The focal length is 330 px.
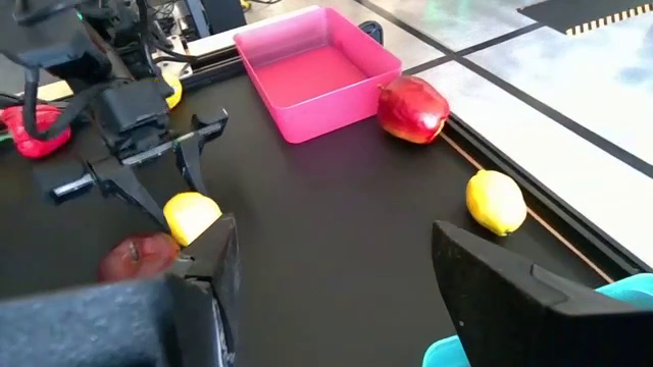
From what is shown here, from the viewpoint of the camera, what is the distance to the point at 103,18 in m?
0.337

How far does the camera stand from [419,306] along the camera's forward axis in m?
0.294

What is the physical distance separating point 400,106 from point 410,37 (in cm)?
226.3

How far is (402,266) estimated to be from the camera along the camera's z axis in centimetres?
32.2

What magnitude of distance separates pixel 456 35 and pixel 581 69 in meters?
0.804

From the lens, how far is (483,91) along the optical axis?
1.842m

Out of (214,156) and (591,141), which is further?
(591,141)

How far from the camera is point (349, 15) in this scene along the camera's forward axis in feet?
9.105

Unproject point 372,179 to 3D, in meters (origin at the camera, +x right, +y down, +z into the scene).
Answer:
(0.056, -0.005, 0.401)

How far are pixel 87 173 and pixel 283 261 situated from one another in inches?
7.86

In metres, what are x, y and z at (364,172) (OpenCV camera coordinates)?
(0.047, -0.013, 0.410)

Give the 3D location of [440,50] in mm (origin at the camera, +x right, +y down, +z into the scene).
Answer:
(756, -883, 2198)

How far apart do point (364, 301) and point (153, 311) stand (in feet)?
0.920

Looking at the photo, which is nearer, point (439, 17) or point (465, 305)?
point (465, 305)

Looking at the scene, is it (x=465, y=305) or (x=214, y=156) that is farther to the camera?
(x=214, y=156)

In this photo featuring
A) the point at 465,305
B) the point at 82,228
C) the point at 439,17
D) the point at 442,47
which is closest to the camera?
the point at 465,305

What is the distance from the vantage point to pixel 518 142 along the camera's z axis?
5.074 feet

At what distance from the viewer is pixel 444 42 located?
226.6 cm

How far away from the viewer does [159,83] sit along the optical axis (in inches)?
12.11

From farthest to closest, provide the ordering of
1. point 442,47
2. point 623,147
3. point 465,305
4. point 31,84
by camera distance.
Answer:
point 442,47 > point 623,147 > point 31,84 > point 465,305

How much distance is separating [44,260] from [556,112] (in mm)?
1998

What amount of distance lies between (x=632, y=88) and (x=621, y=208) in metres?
0.880

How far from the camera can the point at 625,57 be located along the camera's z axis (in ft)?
6.225
